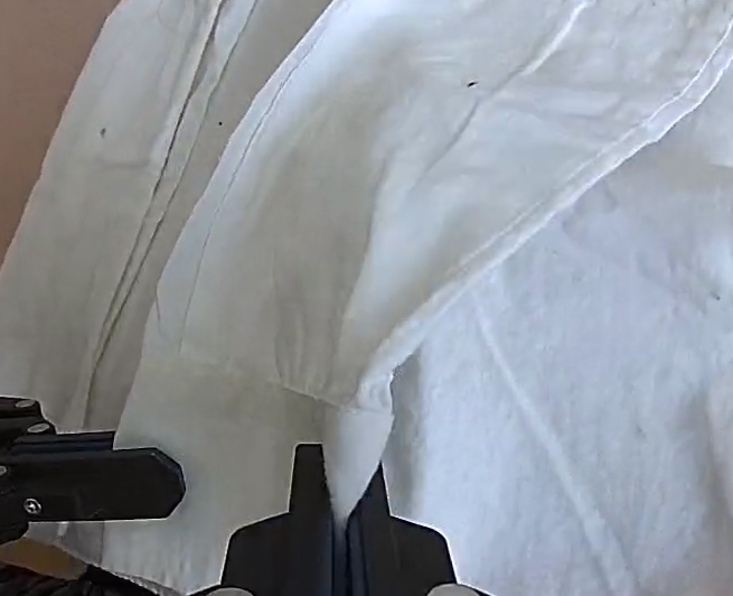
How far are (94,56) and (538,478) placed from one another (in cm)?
33.1

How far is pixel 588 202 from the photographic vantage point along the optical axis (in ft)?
0.57

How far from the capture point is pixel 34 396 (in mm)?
270

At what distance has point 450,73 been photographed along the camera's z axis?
0.630 feet

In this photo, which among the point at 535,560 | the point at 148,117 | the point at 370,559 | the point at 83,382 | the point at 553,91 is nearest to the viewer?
the point at 370,559

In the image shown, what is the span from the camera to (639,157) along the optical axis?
173mm

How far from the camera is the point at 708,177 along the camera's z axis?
0.16 metres

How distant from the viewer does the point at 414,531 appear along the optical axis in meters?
0.10

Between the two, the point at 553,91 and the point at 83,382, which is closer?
the point at 553,91

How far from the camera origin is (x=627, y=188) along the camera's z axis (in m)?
0.17

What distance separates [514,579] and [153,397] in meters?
0.10

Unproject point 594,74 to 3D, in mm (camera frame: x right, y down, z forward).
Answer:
(66, -63, 183)

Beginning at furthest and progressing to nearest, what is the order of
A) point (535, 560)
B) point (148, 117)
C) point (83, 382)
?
1. point (148, 117)
2. point (83, 382)
3. point (535, 560)

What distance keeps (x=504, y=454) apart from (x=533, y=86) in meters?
0.10

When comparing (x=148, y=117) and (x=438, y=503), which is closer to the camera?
(x=438, y=503)

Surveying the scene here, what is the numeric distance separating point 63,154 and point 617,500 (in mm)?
313

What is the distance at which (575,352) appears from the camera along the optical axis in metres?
0.17

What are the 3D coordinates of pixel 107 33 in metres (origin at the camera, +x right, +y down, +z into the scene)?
(-0.147, -0.152, 0.356)

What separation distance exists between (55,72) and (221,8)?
17.2 cm

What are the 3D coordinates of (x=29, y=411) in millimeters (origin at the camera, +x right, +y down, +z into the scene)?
(-98, 34, 184)

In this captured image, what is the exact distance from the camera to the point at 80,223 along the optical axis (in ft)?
0.98

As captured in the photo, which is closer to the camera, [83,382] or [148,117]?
[83,382]

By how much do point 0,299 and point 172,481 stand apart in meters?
0.20
